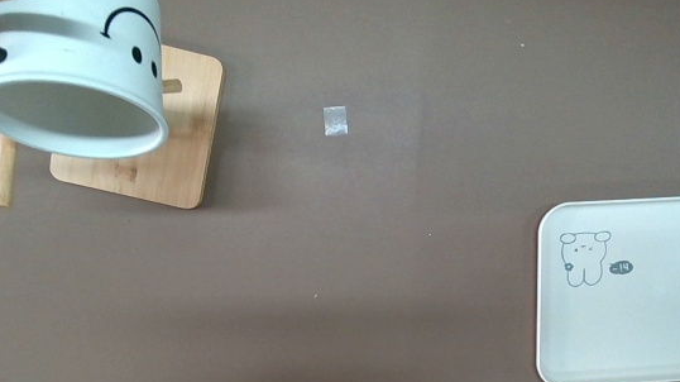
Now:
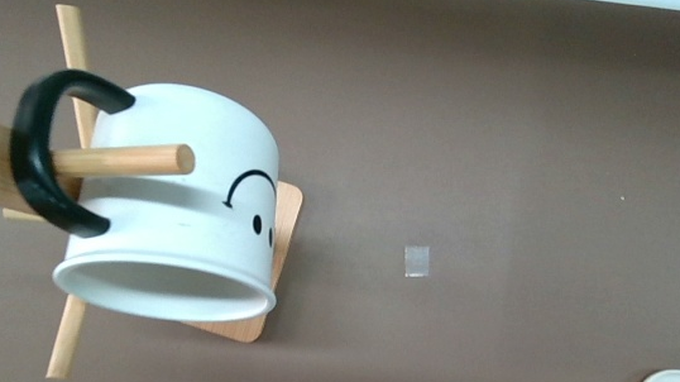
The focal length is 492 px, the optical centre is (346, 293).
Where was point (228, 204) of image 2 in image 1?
[105, 34]
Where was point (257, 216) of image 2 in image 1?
[136, 48]
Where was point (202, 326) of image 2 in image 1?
[147, 197]
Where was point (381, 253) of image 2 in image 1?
[302, 116]
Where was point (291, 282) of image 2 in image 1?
[223, 150]
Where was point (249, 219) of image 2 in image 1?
[128, 49]
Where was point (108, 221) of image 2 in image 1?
[5, 51]
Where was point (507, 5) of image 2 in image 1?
out of view
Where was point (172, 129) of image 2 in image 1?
out of view
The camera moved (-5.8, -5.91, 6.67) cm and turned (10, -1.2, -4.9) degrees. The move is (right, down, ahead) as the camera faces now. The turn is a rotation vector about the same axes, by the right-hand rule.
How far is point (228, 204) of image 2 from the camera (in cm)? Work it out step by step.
Match in image 1: (105, 34)
Lens distortion: small
With the camera's turn undone = (105, 34) rotated by (-10, 1.2, 4.9) degrees = (152, 120)
Parallax in y = 120 − 204 = -84 px
Pixels from centre = 120 − 293 = -173 px
Depth = (focal length × move down − pixels from centre × move ahead) ÷ parallax = (492 × (-5.91) − (-173) × 6.67) ÷ (-84) = (-2907.72 − (-1153.91)) ÷ (-84) = -1753.81 ÷ (-84) = 20.9 cm
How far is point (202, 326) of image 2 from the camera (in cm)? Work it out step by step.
Match in image 1: (147, 197)
Lens distortion: small
With the camera's turn undone = (147, 197) rotated by (-10, 1.2, 4.9) degrees = (168, 269)
Parallax in y = 269 − 326 = -57 px
Pixels from centre = 269 − 293 = -24 px
Depth = (focal length × move down − pixels from centre × move ahead) ÷ parallax = (492 × (-5.91) − (-24) × 6.67) ÷ (-57) = (-2907.72 − (-160.08)) ÷ (-57) = -2747.64 ÷ (-57) = 48.2 cm
